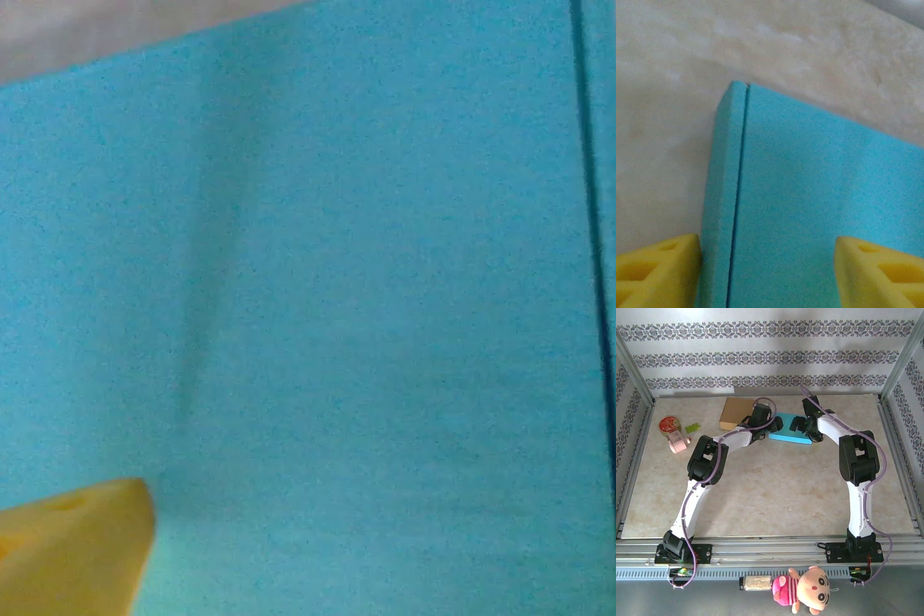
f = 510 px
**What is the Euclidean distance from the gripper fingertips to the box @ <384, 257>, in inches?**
2 in

